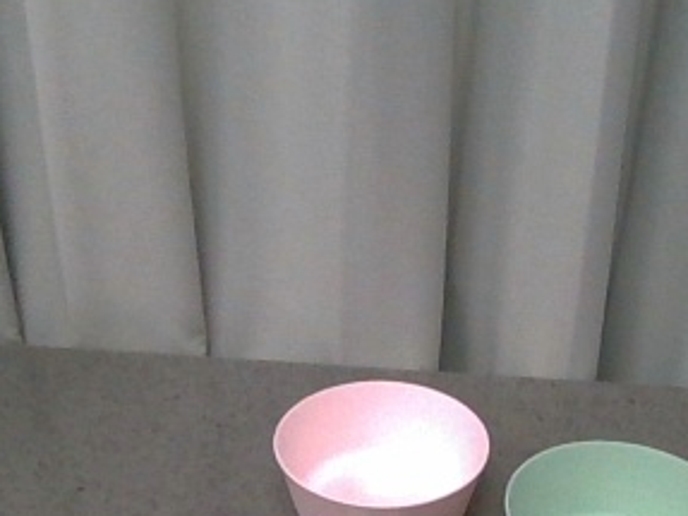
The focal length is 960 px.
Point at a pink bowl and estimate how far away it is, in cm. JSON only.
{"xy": [382, 459], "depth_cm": 58.5}
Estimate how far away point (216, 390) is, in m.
0.664
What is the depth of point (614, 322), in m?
0.690
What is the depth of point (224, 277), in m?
0.684
